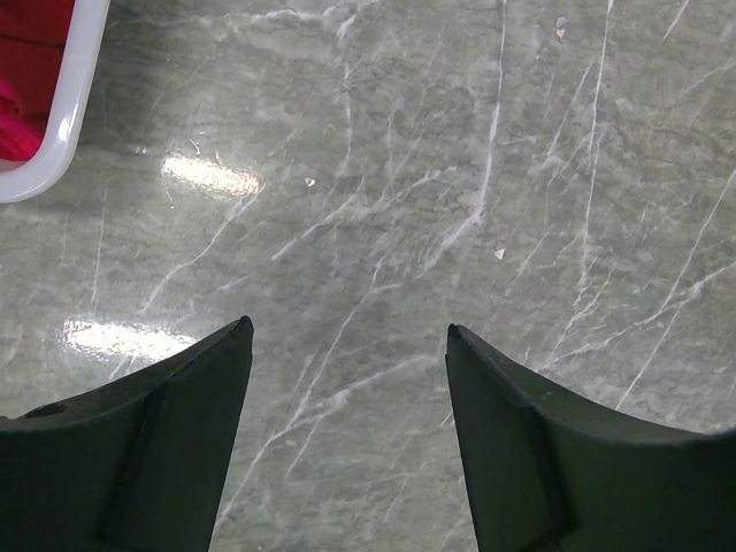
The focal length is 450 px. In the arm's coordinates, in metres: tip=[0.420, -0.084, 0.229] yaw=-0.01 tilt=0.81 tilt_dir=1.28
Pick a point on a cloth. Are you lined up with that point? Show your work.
Cloth: at (35, 25)
Where the gripper would land, going straight down: (284, 272)
Error right in the picture ≈ -0.127 m
Error up in the picture ≈ 0.130 m
Picture right, in the arm's axes = (cos(yaw), sin(yaw)) = (cos(-0.01), sin(-0.01)) = (1.000, -0.010)
Picture up, in the arm's axes = (-sin(yaw), cos(yaw)) = (0.010, 1.000)
Move = error right * picture right + error up * picture up = -0.127 * (1.000, -0.010) + 0.130 * (0.010, 1.000) = (-0.126, 0.131) m
New position = tip + move = (0.420, -0.084) + (-0.126, 0.131) = (0.294, 0.047) m
Length of the move = sqrt((-0.126)^2 + 0.131^2) = 0.182 m
Lined up (within 0.02 m)? 0.182 >= 0.02, so no
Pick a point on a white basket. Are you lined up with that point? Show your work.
White basket: at (24, 181)
Where the gripper would land, going straight down: (284, 272)
Error right in the picture ≈ -0.134 m
Error up in the picture ≈ 0.056 m
Picture right, in the arm's axes = (cos(yaw), sin(yaw)) = (cos(-0.01), sin(-0.01)) = (1.000, -0.010)
Picture up, in the arm's axes = (-sin(yaw), cos(yaw)) = (0.010, 1.000)
Move = error right * picture right + error up * picture up = -0.134 * (1.000, -0.010) + 0.056 * (0.010, 1.000) = (-0.133, 0.057) m
New position = tip + move = (0.420, -0.084) + (-0.133, 0.057) = (0.287, -0.027) m
Length of the move = sqrt((-0.133)^2 + 0.057^2) = 0.145 m
Lined up (within 0.02 m)? 0.145 >= 0.02, so no
